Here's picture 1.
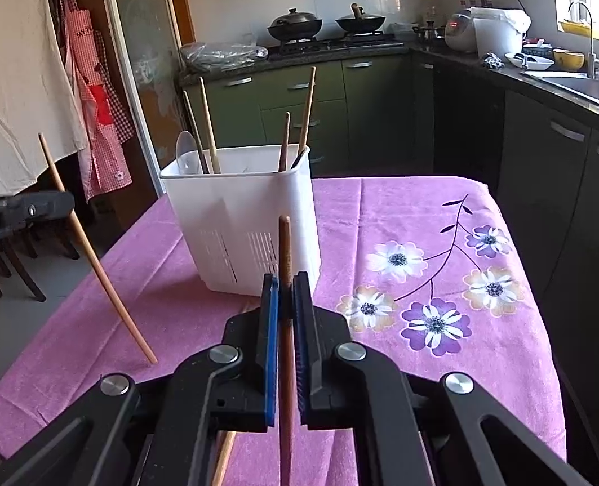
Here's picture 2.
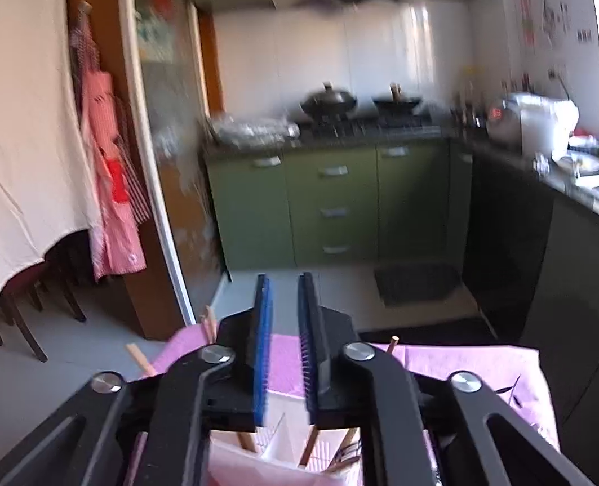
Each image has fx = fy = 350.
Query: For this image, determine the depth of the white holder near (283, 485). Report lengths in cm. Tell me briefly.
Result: Roughly 23.1 centimeters from the viewpoint.
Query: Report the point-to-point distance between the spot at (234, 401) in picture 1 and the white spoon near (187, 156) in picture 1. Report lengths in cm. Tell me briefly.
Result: It's about 33.1 centimeters.
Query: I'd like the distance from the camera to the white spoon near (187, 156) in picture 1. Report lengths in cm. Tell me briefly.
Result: 35.5 centimeters or so.
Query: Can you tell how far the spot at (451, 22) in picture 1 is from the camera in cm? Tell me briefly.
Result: Approximately 127.2 centimeters.
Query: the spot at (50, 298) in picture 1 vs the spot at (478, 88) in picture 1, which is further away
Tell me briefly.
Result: Looks like the spot at (50, 298) in picture 1.
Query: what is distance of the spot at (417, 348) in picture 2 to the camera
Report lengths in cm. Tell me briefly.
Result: It's 49.4 centimeters away.
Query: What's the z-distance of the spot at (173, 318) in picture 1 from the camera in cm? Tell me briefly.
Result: That's 37.8 centimeters.
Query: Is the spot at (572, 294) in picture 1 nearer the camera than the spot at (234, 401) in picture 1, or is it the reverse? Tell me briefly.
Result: Looks like the spot at (234, 401) in picture 1.
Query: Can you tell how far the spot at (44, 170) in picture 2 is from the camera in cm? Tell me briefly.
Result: Depth: 94.4 centimeters.
